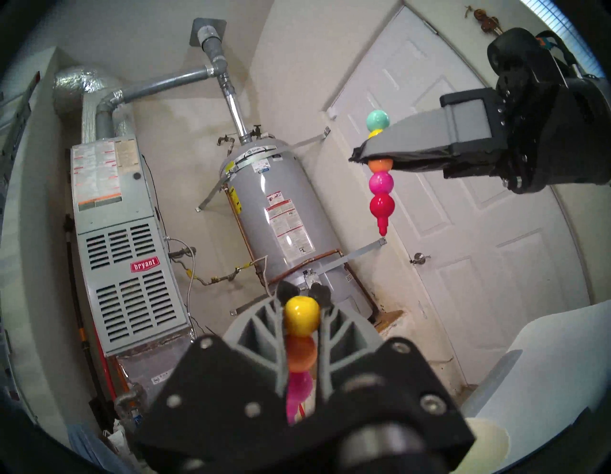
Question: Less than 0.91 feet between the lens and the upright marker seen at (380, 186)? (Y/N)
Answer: Y

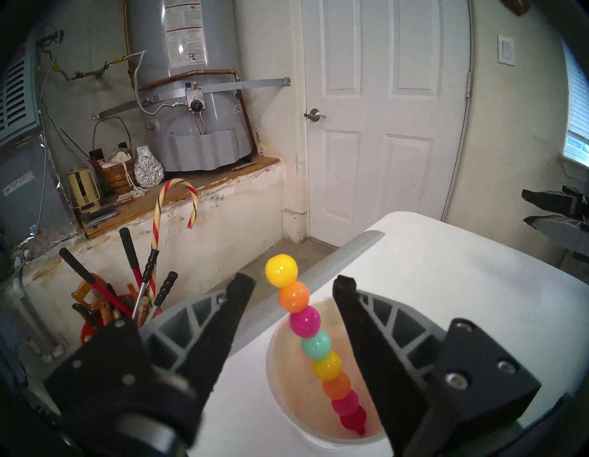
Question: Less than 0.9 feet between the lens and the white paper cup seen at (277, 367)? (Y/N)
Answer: Y

